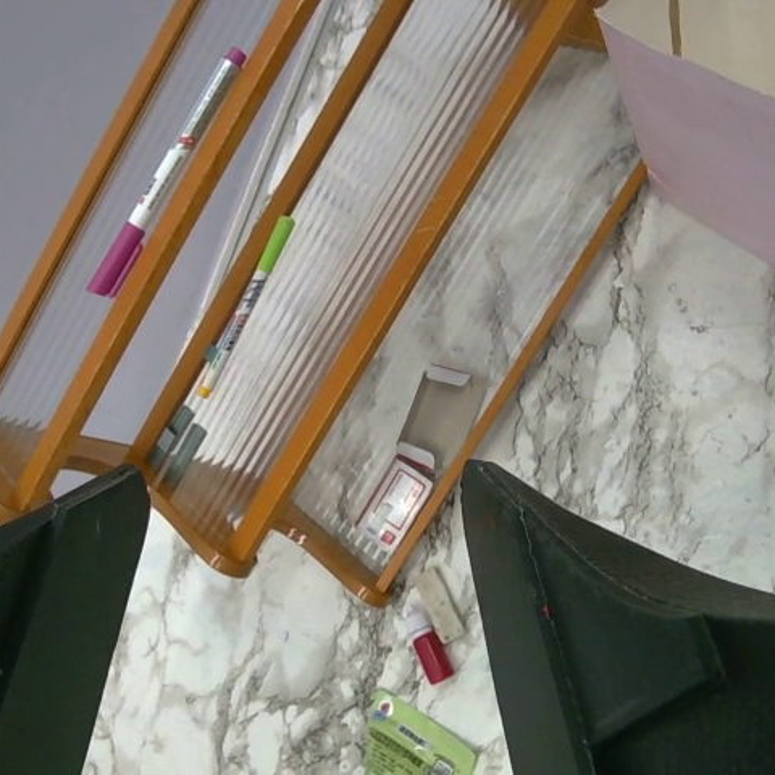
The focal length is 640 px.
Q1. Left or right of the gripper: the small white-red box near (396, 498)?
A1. right

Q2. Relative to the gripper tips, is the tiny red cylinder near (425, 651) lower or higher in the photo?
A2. lower

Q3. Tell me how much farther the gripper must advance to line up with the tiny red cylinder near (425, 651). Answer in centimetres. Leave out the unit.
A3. 7.4

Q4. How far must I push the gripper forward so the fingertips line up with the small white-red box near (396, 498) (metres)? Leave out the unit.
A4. 0.181

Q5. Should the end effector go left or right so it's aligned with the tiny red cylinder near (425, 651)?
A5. right

